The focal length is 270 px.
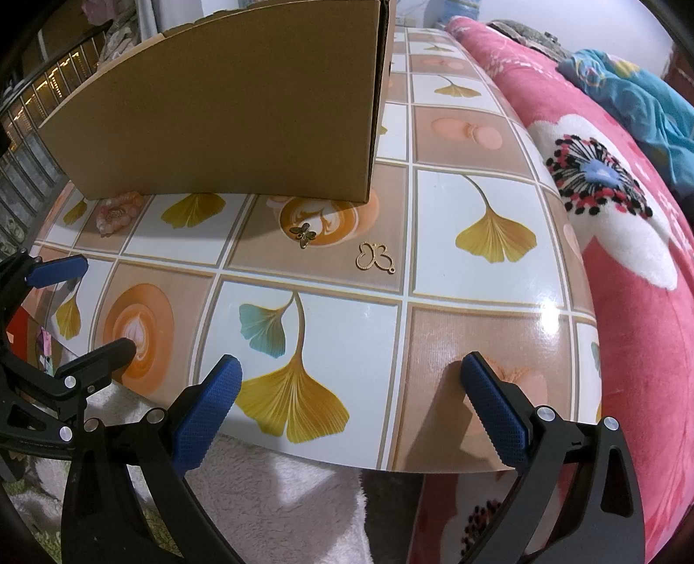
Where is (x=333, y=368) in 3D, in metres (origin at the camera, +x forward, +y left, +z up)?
(0.111, 0.006, -0.037)

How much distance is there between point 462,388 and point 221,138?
0.17 metres

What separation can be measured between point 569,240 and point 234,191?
22.0 centimetres

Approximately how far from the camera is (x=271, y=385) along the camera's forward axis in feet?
0.35

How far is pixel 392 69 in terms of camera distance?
0.834 feet

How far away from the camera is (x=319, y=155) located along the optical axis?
12.1 centimetres

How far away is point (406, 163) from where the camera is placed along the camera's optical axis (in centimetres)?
16.6

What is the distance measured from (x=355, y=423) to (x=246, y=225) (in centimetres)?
11.9

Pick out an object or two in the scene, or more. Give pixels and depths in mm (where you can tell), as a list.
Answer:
- pink blanket (630, 304)
- bracelet (117, 214)
- dark charm (304, 236): 141 mm
- gold charm (374, 259): 134 mm

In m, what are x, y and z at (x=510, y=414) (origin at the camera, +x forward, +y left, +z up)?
(0.064, -0.050, -0.041)

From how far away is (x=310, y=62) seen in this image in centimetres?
7.5

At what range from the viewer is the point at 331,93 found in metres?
0.09

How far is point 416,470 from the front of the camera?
0.09 m

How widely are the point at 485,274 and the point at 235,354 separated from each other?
0.13m

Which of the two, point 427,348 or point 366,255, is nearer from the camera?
point 427,348

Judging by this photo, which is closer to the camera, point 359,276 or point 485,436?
point 485,436

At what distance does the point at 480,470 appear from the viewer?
0.282 ft

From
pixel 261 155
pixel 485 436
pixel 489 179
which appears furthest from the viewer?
pixel 489 179
